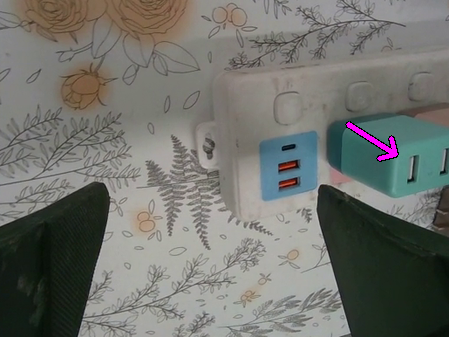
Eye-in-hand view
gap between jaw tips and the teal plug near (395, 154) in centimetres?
Roughly 7.9 cm
